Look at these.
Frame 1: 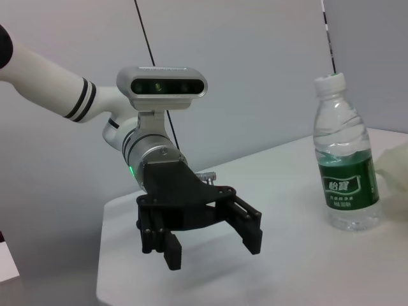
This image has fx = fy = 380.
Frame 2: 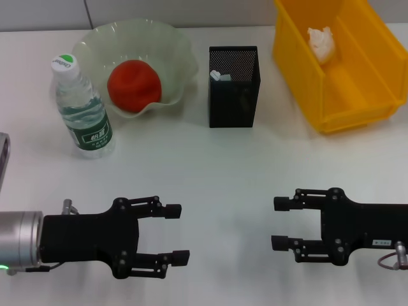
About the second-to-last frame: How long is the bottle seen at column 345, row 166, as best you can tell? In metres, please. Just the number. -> 0.177
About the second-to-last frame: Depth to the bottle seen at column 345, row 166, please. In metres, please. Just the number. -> 0.423
